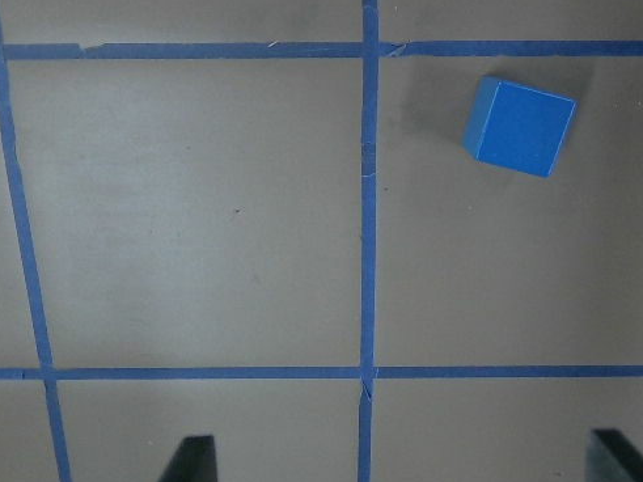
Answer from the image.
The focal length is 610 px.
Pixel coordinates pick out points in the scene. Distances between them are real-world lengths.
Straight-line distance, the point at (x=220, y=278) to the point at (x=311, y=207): 3 inches.
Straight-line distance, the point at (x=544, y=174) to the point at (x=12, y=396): 17 inches.
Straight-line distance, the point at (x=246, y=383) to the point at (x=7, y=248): 8 inches.
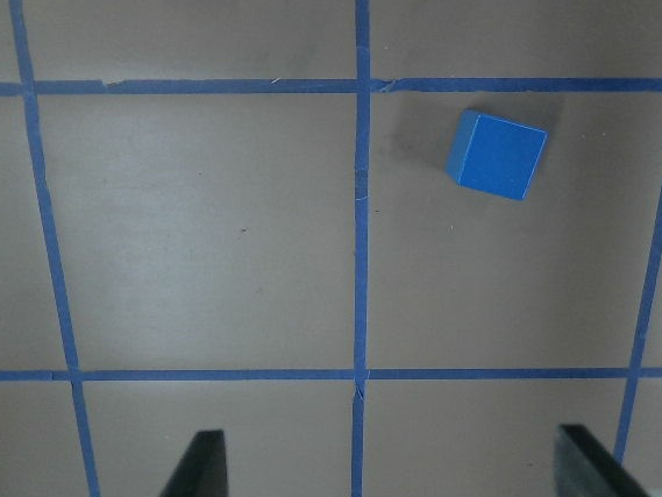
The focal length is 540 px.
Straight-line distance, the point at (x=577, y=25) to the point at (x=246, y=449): 17 inches.
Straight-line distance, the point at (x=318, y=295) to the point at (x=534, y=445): 10 inches.
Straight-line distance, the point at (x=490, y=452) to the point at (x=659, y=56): 14 inches.
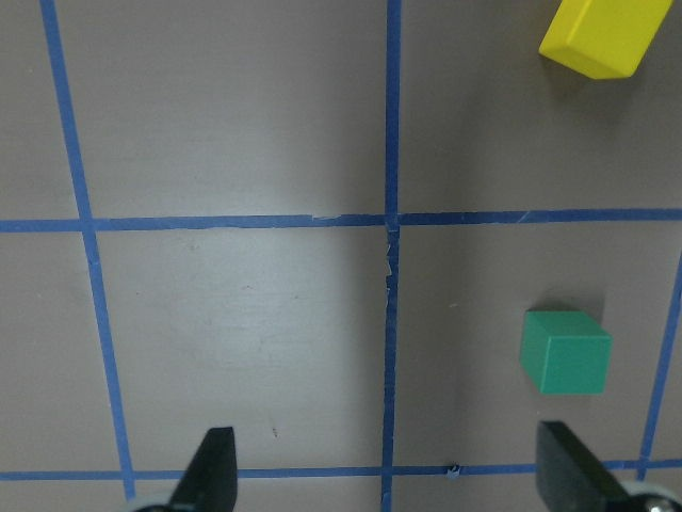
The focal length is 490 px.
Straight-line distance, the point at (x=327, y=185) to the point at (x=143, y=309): 7 inches.
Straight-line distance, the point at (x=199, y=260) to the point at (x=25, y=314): 6 inches.
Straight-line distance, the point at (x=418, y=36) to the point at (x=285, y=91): 4 inches.
